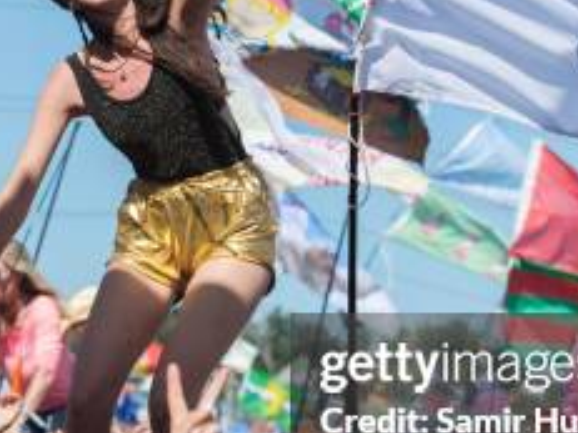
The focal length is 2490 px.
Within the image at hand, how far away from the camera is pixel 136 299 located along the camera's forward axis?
626cm

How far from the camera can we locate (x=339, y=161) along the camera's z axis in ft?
52.5

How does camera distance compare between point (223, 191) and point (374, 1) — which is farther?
point (374, 1)

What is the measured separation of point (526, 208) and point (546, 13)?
13.7 m

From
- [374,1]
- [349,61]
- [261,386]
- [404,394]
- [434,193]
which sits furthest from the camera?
[261,386]

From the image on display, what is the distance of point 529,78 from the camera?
8.14m

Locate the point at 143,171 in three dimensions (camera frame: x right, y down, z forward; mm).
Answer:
(-368, -114, 6306)

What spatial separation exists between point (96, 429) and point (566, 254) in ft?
53.4

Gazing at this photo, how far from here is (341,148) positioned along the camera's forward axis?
1606 cm

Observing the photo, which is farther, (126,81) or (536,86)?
(536,86)

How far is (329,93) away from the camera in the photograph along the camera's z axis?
14.3m

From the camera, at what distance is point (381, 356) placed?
658 centimetres

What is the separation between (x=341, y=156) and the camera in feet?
52.6

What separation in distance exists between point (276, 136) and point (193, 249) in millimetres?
9444

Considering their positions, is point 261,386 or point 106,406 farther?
point 261,386

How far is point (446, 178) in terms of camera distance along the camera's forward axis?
23.5 m

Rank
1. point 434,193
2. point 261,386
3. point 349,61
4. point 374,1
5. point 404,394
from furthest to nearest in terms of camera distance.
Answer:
point 261,386 → point 434,193 → point 349,61 → point 374,1 → point 404,394

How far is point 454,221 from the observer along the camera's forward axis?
26.0 m

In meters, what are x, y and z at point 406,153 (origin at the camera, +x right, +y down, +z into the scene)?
(0.65, -0.34, 13.73)

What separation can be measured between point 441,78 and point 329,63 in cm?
634

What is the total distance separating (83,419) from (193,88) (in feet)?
2.85

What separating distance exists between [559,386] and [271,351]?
104ft

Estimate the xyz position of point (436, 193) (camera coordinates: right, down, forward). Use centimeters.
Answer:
(149, -23, 2529)
